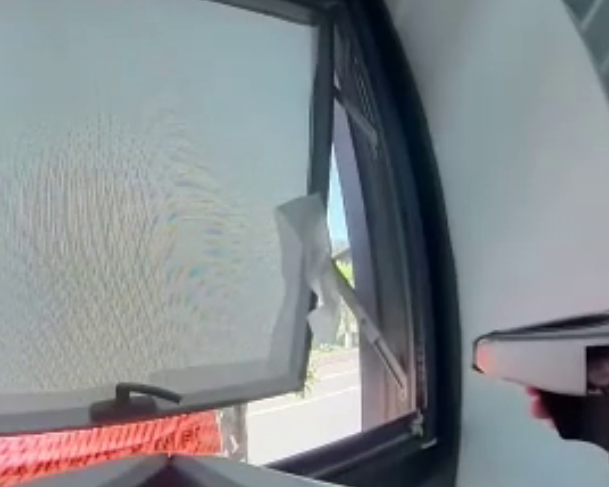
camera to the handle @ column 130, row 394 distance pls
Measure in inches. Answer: 20.4 in
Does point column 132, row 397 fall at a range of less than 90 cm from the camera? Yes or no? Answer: yes
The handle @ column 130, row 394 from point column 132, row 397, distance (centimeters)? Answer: 0.6 cm
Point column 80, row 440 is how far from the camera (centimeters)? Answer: 46.3 cm
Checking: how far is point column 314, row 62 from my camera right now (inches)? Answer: 26.4 in
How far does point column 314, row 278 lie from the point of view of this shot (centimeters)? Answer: 64.7 cm
